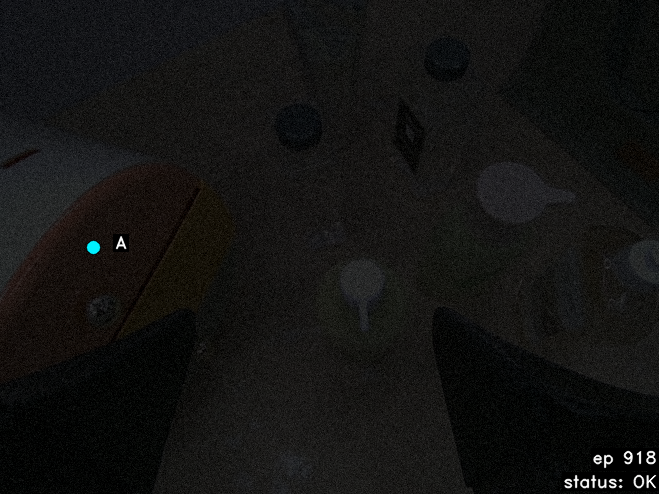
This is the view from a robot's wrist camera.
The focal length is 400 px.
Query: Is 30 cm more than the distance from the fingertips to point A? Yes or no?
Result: Yes.
